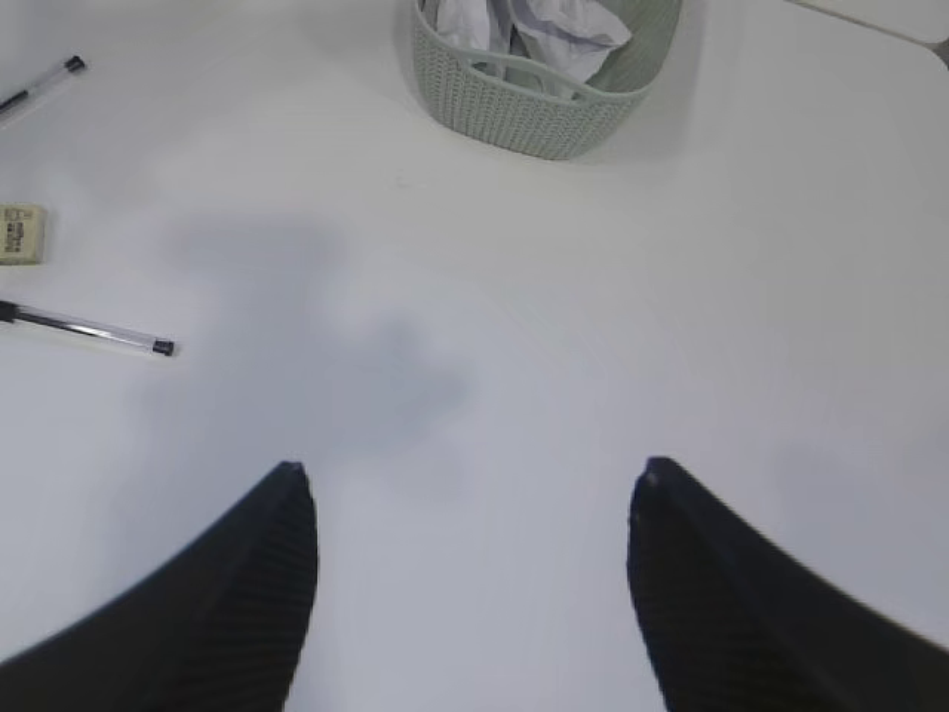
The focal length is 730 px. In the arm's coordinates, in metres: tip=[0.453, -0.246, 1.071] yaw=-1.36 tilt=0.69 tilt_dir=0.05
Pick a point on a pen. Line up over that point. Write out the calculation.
Pen: pixel (82, 330)
Spot straight below the gripper: (387, 506)
Gap right in the image: about -0.167 m
Gap up in the image: about 0.095 m
Image right, in the arm's axes = (cos(yaw), sin(yaw)) = (cos(-1.36), sin(-1.36)) = (0.209, -0.978)
Image up, in the arm's axes = (-sin(yaw), cos(yaw)) = (0.978, 0.209)
Move = gap right * image right + gap up * image up = -0.167 * (0.209, -0.978) + 0.095 * (0.978, 0.209) = (0.058, 0.183) m
Target = tip + move = (0.453, -0.246) + (0.058, 0.183) = (0.511, -0.063) m
Length of the move = sqrt(0.058^2 + 0.183^2) = 0.192 m
Lined up to begin with (within 0.02 m)? 0.192 >= 0.02, so no
